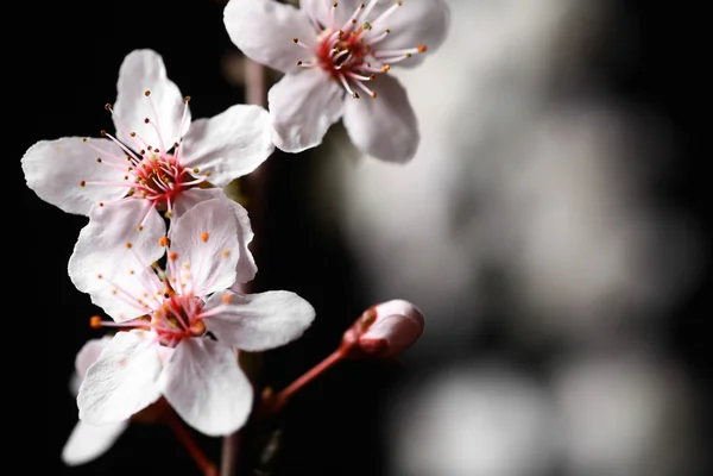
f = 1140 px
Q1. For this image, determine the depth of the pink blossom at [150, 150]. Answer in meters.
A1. 0.10 m.

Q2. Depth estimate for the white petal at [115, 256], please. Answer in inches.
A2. 4 in.

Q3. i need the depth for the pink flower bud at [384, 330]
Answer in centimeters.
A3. 10 cm.

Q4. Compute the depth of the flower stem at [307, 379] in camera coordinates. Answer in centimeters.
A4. 11 cm.

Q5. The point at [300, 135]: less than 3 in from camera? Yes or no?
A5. No.

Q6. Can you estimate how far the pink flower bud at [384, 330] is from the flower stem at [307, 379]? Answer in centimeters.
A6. 1 cm.

